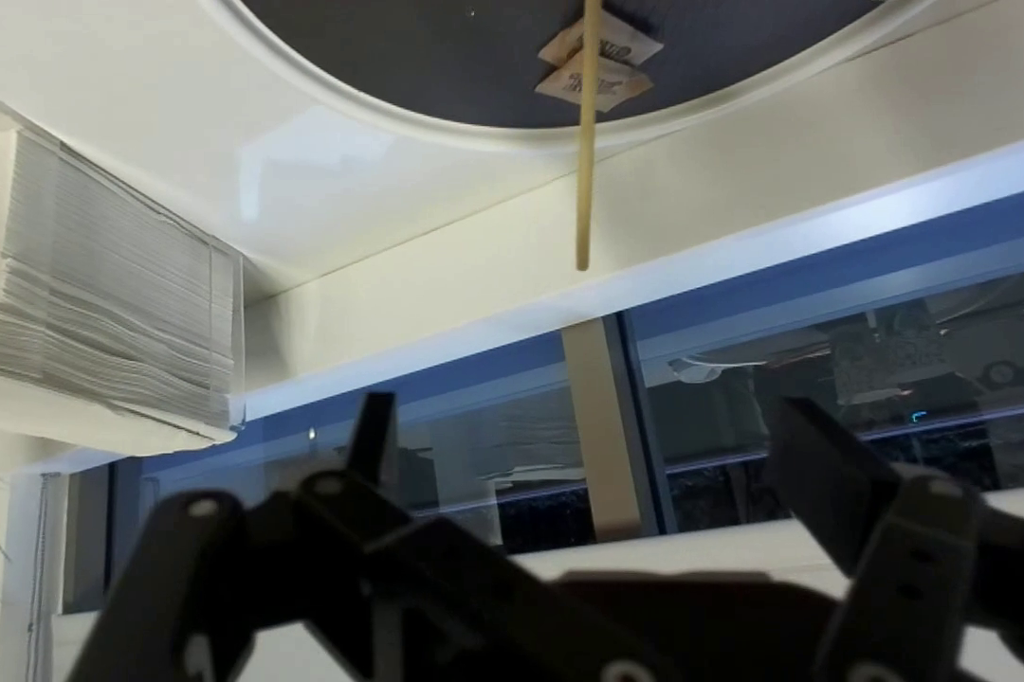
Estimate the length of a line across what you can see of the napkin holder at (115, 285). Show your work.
Actual size ≈ 20.6 cm
Opposite edges: (31, 433), (84, 157)
Size in the image = sqrt((84 - 31)^2 + (433 - 157)^2) = 281 px
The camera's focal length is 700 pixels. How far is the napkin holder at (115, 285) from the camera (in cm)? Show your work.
Distance from the camera = focal length * actual size / size in the image = 700 * 20.6 / 281 = 51.3 cm
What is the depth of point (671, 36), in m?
0.425
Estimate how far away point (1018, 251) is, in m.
0.637
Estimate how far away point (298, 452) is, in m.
1.094
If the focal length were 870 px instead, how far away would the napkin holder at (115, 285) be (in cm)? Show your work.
Distance from the camera = focal length * actual size / size in the image = 870 * 20.6 / 281 = 63.8 cm
